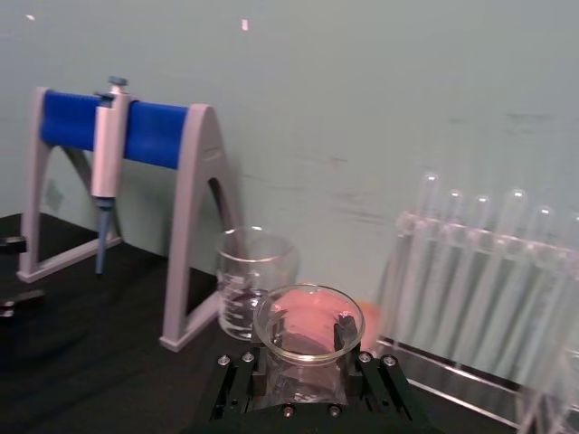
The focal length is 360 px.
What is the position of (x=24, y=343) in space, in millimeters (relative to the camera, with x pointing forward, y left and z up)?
(409, 304, -146)

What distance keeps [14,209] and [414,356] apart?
0.893 m

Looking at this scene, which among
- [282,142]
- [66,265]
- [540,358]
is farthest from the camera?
[66,265]

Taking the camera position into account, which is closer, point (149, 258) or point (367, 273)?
point (367, 273)

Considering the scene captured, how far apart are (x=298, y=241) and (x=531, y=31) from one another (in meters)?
0.322

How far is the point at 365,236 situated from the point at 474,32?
0.231 meters

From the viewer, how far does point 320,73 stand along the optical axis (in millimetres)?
389

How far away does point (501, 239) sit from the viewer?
1.096 feet

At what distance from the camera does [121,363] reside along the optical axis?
39.1cm

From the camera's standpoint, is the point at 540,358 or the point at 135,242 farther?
the point at 135,242

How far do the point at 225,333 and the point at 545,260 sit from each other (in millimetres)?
355

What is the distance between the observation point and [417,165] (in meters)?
0.372

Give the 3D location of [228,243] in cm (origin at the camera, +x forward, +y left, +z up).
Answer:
(45.3, 7.4, -3.4)

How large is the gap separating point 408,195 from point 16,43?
706 millimetres

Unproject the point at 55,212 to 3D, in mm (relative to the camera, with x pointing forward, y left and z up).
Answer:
(737, 483, 9)

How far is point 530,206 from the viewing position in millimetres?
333

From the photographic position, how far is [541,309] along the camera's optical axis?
0.356 metres

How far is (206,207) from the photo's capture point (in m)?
0.528

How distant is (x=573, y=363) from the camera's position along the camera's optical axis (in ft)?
1.122

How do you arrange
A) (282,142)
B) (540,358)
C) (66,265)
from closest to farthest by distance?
(540,358) → (282,142) → (66,265)

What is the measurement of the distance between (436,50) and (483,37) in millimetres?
39

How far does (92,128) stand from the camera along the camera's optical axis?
0.444 metres

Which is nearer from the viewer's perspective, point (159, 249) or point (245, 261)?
point (245, 261)
